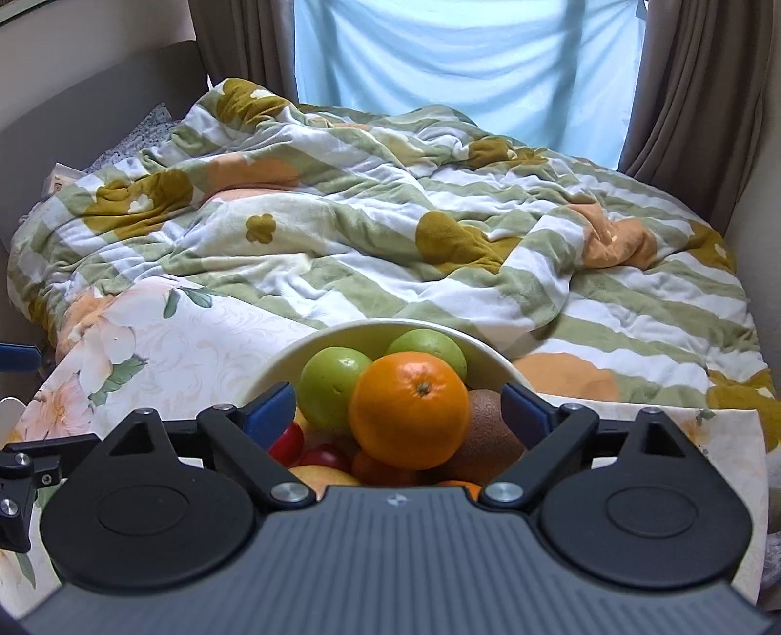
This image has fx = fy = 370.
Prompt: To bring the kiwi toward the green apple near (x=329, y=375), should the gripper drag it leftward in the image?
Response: Yes.

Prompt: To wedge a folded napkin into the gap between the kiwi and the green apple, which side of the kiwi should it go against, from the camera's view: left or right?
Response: Left.

